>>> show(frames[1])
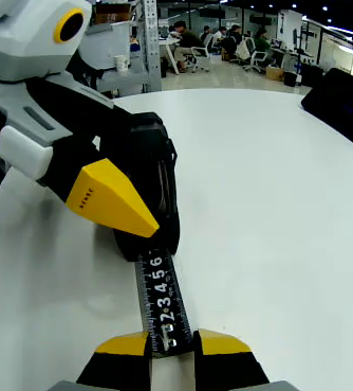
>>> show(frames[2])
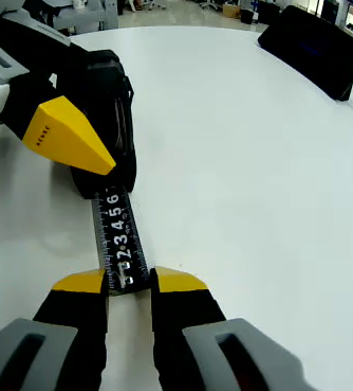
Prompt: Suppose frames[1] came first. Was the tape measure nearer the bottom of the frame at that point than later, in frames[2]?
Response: yes

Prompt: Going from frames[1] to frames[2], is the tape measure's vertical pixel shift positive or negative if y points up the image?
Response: positive

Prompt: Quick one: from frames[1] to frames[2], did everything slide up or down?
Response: up

